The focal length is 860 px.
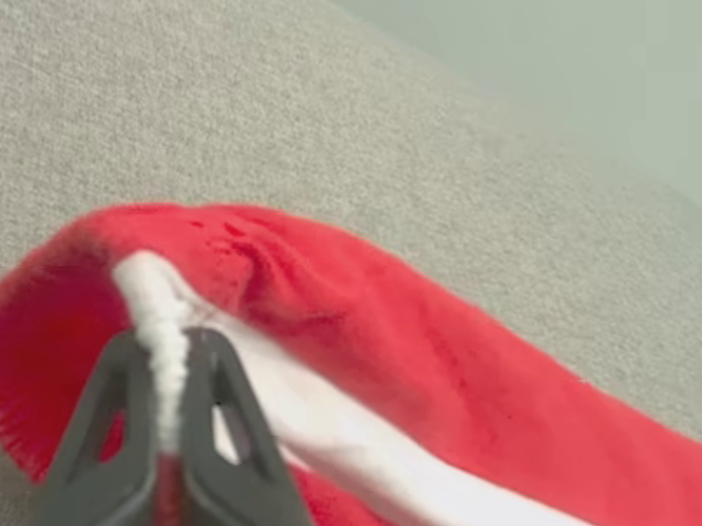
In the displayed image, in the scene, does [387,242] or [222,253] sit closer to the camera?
[222,253]

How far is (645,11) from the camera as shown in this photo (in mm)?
880

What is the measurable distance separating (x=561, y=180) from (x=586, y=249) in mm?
48

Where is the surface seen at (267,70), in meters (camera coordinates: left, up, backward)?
(0.029, 0.066, -0.296)

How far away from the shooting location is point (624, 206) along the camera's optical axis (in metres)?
0.455

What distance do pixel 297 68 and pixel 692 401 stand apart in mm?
194

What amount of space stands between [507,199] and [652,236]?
0.415 feet

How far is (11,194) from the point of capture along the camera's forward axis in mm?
181

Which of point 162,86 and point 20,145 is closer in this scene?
point 20,145

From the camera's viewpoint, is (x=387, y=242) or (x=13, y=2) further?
(x=387, y=242)

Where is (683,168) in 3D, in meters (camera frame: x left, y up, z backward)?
(-0.365, 0.106, -1.085)

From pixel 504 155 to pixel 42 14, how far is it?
0.722 feet

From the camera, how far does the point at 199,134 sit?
0.243 meters

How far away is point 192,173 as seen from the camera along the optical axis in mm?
230

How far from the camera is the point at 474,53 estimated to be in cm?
87.0

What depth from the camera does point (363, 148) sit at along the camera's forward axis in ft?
0.995

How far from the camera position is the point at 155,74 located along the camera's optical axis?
9.75 inches

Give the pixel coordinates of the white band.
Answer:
[164, 382]
